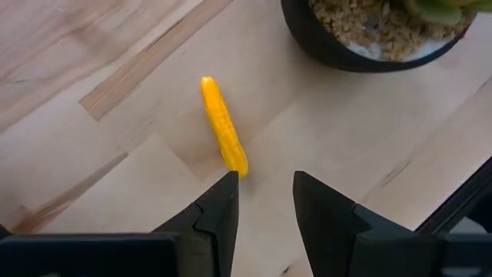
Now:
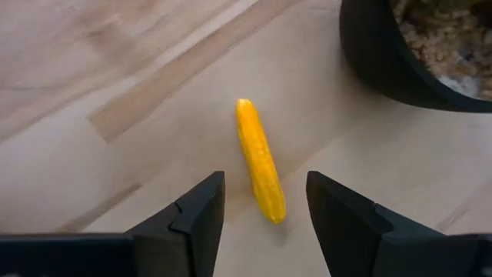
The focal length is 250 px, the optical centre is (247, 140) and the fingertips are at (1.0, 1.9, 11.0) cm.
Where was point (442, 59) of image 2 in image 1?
[348, 30]
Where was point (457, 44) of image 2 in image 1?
[362, 17]
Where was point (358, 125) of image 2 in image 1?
[310, 93]
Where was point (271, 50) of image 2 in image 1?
[228, 32]
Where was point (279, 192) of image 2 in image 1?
[240, 151]
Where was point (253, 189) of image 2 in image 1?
[220, 152]
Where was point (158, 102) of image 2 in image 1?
[136, 84]
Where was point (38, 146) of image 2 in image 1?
[40, 128]
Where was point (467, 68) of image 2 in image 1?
[373, 36]
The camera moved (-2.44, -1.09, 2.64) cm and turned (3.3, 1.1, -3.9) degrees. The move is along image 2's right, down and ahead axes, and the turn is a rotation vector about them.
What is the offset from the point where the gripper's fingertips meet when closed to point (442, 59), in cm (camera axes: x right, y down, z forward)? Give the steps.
Match in image 1: (348, 30)
Lens distortion: small
With the camera's turn undone = (348, 30) rotated by (-3.3, -1.1, 3.9) degrees = (347, 54)
Shift in x = 347 - 442 = -95 px
Pixels from centre = 347 - 247 = 100 px
Depth = (focal length · move right - pixels from centre · move ahead) / shift = (250 · (-2.44) - 100 · 2.64) / (-95) = (-610 - 264) / (-95) = -874 / (-95) = 9.2 cm
Right of the camera = (x - centre x) · depth / focal length = (442 - 247) · 9.2 / 250 = 7.2 cm
Down from the camera = (y - centre y) · depth / focal length = (59 - 140) · 9.2 / 250 = -3.0 cm
Offset = (right, down, depth) - fingertips = (7.2, -3.0, 9.2) - (1.0, 1.9, 11.0) = (6.2, -4.9, -1.8) cm
Between the fingers? no
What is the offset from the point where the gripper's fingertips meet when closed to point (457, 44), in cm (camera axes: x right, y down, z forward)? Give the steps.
Match in image 1: (362, 17)
Lens distortion: small
With the camera's turn undone = (362, 17) rotated by (-3.3, -1.1, 3.9) degrees = (361, 43)
Shift in x = 361 - 457 = -96 px
Pixels from centre = 361 - 247 = 114 px
Depth = (focal length · move right - pixels from centre · move ahead) / shift = (250 · (-2.44) - 114 · 2.64) / (-96) = (-610 - 300.96) / (-96) = -910.96 / (-96) = 9.5 cm
Right of the camera = (x - centre x) · depth / focal length = (457 - 247) · 9.5 / 250 = 8.0 cm
Down from the camera = (y - centre y) · depth / focal length = (44 - 140) · 9.5 / 250 = -3.6 cm
Offset = (right, down, depth) - fingertips = (8.0, -3.6, 9.5) - (1.0, 1.9, 11.0) = (7.0, -5.5, -1.5) cm
Between the fingers? no
